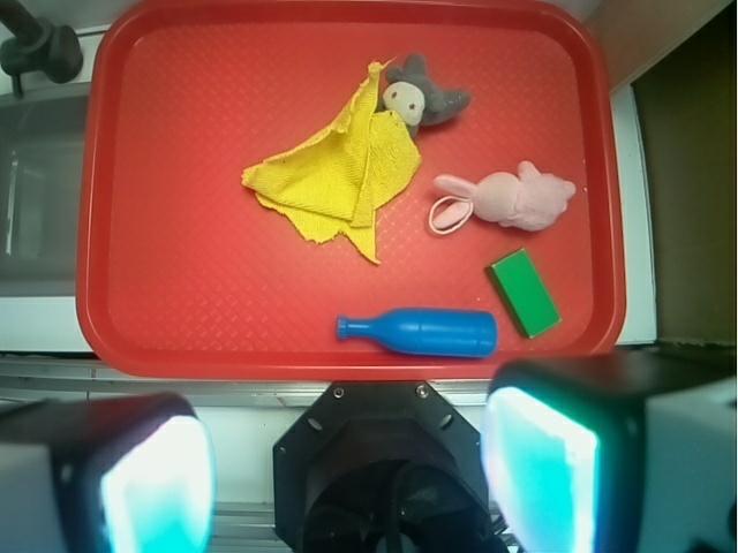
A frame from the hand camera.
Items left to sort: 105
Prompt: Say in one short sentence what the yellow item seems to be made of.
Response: The yellow item seems to be made of woven fabric.

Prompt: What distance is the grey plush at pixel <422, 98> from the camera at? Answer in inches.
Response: 10.3in

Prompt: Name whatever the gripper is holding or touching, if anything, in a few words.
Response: Nothing

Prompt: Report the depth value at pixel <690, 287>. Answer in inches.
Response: 10.8in

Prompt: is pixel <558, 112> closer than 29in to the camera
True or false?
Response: True

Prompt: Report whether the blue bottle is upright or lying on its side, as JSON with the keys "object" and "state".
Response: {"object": "blue bottle", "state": "lying on its side"}

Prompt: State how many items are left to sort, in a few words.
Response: 105 items

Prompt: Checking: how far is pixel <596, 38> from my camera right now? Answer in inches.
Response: 11.5in

